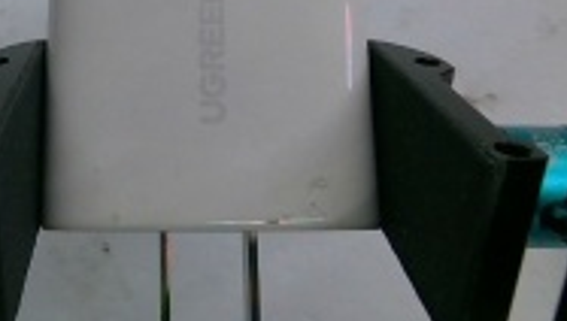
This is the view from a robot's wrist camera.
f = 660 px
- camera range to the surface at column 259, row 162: 10.0 centimeters
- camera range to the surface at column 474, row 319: 8.6 centimeters
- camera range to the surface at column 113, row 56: 9.7 centimeters
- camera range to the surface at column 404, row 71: 9.9 centimeters
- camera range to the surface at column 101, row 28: 9.8 centimeters
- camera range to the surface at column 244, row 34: 10.1 centimeters
